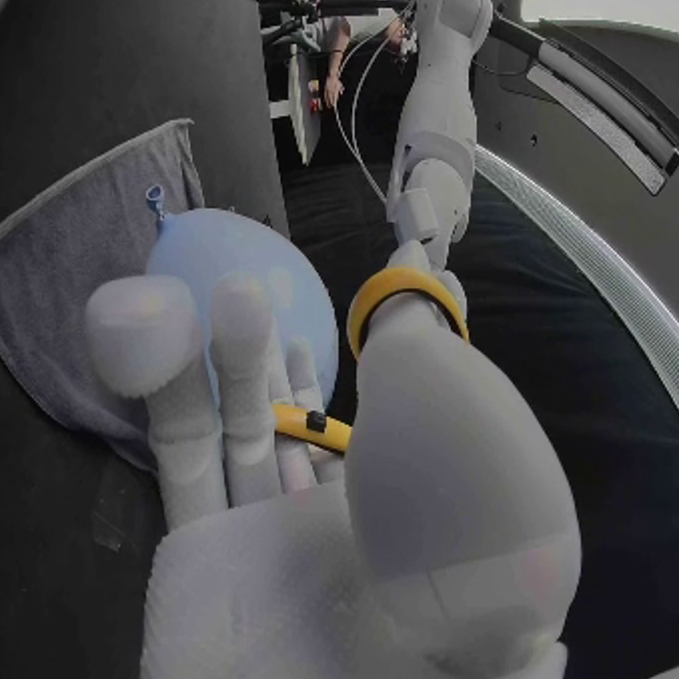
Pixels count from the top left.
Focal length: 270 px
| the surface at (x=465, y=161) camera depth | 300 mm |
| distance camera to the surface at (x=587, y=185) | 1094 mm |
| farther from viewpoint the surface at (x=379, y=103) vs the surface at (x=575, y=307) | The surface at (x=379, y=103) |
